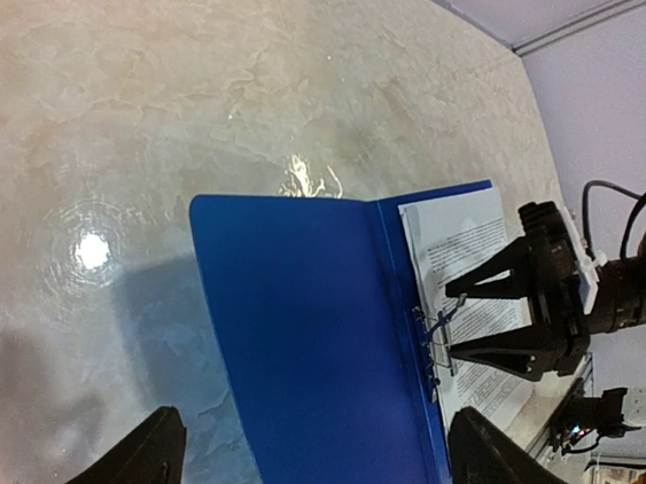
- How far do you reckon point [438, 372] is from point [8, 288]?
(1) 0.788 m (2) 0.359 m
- (2)
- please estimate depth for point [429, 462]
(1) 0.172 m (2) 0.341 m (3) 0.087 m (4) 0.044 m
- (2)
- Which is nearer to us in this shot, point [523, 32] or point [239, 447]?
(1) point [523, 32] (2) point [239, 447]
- (2)
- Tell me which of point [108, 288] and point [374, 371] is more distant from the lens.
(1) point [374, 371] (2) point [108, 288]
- (1)
